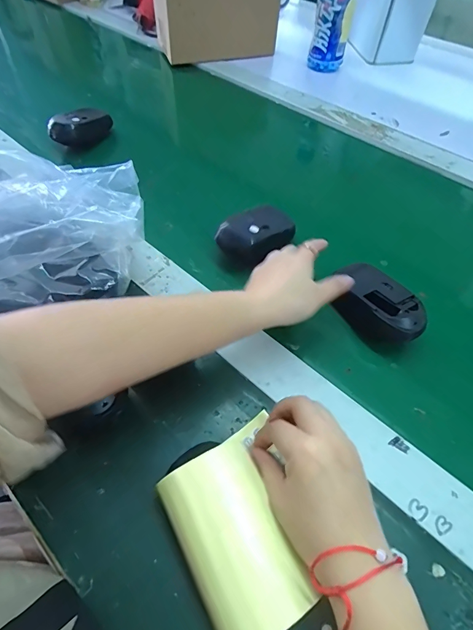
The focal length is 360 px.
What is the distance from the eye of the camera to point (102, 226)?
351 mm

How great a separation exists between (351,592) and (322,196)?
87.0 cm

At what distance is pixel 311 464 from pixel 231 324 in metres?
0.11

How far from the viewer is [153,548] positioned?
0.26 meters

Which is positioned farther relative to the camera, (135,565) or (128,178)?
(128,178)

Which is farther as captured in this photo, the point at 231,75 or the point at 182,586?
the point at 231,75

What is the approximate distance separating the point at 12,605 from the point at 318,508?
6.92 inches

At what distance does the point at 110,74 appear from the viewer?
3.541ft

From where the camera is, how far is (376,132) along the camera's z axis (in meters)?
0.59

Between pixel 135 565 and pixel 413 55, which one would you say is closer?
pixel 135 565

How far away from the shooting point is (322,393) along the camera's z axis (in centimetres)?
32.8

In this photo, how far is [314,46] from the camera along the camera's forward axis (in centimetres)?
68.6

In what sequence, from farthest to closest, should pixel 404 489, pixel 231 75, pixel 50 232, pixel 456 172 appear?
1. pixel 231 75
2. pixel 456 172
3. pixel 50 232
4. pixel 404 489

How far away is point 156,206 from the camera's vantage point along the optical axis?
1.06 m

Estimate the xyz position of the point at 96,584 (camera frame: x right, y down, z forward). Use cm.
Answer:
(-9.6, 18.3, 24.9)

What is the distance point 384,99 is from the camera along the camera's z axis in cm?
66.1

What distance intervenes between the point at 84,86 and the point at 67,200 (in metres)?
1.09

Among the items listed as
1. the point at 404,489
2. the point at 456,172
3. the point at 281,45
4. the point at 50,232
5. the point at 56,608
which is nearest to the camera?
the point at 56,608

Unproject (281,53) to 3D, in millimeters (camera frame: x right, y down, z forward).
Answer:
(100, -591, 795)

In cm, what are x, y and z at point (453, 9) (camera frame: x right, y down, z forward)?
(51.3, -72.5, 84.3)

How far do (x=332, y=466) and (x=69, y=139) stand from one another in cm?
56.7

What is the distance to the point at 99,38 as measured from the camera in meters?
0.92

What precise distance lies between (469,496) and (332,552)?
0.477ft
